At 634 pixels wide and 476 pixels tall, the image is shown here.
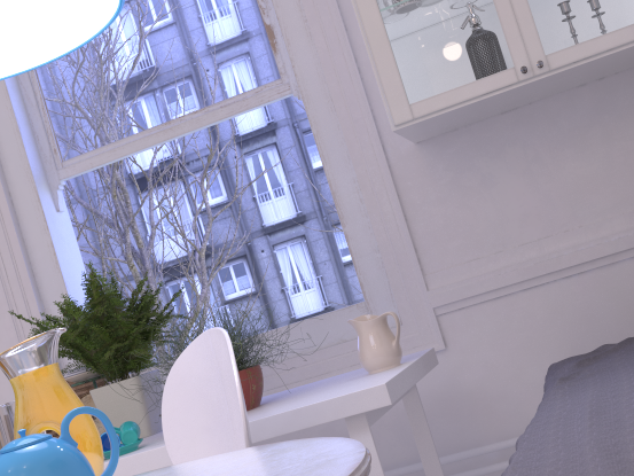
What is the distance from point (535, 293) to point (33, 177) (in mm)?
1796

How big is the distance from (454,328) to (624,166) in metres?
0.71

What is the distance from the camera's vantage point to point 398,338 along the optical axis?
2624 millimetres

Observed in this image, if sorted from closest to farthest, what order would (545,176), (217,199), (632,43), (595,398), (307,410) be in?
1. (595,398)
2. (307,410)
3. (632,43)
4. (545,176)
5. (217,199)

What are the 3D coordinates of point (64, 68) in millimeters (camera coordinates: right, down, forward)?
(-918, -617, 3710)

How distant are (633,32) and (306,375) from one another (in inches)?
57.3

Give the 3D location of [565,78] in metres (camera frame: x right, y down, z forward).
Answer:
(0.70, -0.45, 2.88)

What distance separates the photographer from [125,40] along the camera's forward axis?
3647 millimetres

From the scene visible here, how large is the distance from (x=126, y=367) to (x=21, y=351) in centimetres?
152

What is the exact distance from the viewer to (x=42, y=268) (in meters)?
3.61

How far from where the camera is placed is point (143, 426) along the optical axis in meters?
2.85

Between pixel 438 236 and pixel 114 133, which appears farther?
pixel 114 133

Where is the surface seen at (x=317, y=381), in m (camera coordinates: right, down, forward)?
(0.00, 0.43, 3.02)

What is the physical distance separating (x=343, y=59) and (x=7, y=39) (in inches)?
60.1

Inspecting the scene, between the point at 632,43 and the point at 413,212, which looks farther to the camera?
the point at 413,212

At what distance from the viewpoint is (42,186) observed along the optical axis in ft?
12.0

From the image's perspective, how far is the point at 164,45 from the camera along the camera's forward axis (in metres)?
3.61

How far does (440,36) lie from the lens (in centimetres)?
282

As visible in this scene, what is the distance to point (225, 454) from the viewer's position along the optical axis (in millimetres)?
1664

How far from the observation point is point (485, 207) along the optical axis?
10.4 ft

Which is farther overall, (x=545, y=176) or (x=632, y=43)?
(x=545, y=176)

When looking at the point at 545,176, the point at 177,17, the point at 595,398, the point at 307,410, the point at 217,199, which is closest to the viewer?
the point at 595,398

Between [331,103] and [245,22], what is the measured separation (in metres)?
0.46
